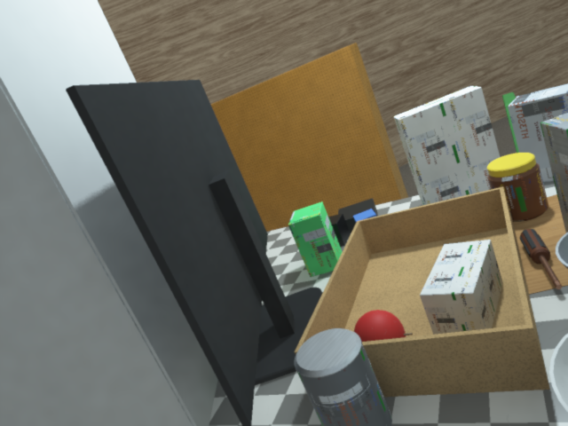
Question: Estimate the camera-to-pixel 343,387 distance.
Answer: 44.0 centimeters

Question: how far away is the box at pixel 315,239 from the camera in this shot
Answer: 87.1 centimeters

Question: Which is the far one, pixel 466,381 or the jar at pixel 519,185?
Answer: the jar at pixel 519,185

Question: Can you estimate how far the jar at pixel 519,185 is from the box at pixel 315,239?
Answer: 36.5 centimeters

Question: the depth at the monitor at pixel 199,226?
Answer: 53.1 centimeters

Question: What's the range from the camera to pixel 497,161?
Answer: 79.9 centimeters

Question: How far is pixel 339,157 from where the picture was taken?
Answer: 201.7 centimeters

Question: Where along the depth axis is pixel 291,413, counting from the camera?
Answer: 56.5 centimeters

